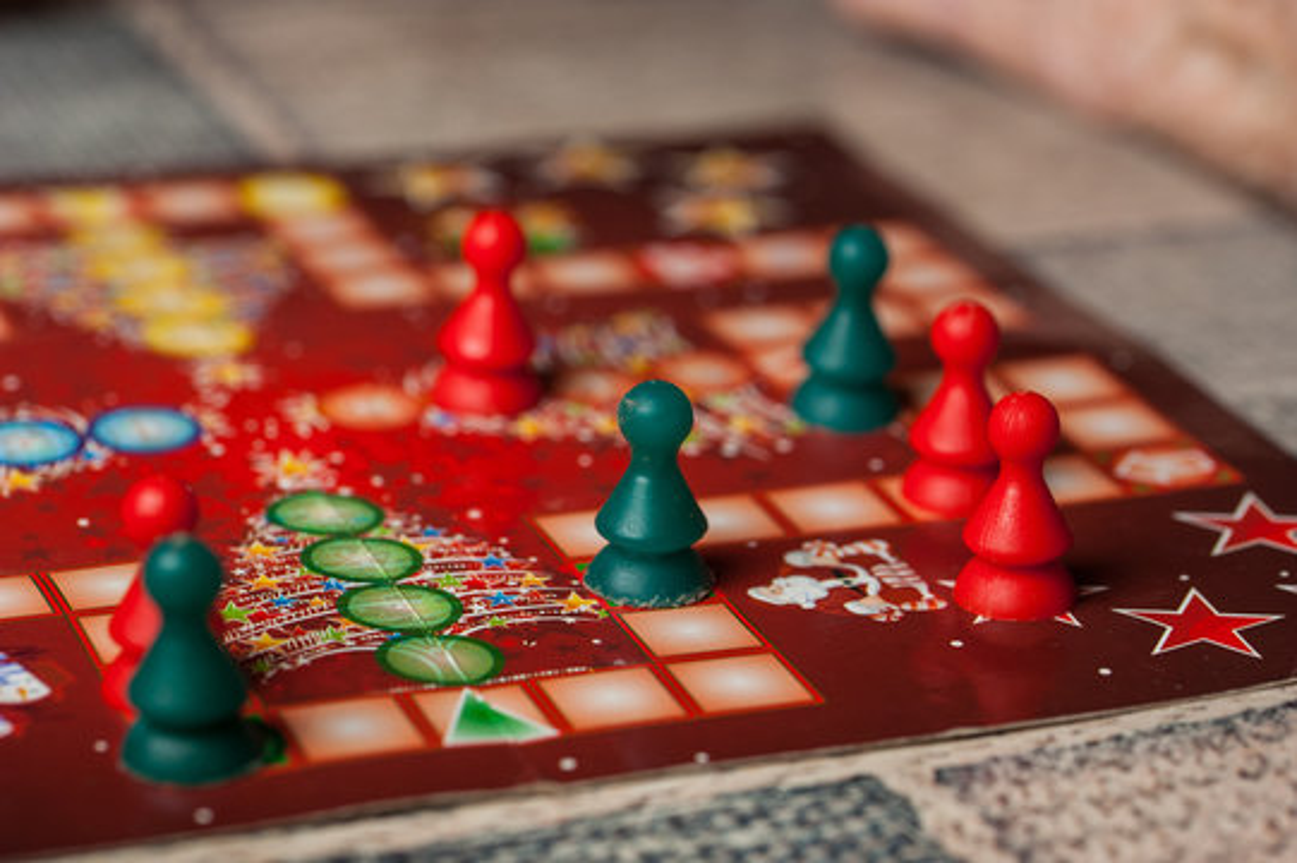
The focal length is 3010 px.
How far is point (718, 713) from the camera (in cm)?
31.3
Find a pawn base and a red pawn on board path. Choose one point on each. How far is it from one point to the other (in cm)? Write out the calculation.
Pawn base: at (190, 753), depth ≈ 29.5 cm
Red pawn on board path: at (135, 607), depth ≈ 30.8 cm
Gap in the image plane ≈ 1.6 cm
Depth gap = 30.8 - 29.5 = 1.3 cm
Straight-line distance = √(gap in the image plane² + depth gap²) = √(1.6² + 1.3²) = 2.1 cm
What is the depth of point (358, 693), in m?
0.31
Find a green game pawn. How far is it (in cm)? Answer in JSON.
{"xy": [188, 679], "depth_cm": 29.4}
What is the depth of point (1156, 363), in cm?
41.3
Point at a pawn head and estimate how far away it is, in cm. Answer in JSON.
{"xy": [183, 576], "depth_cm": 29.1}
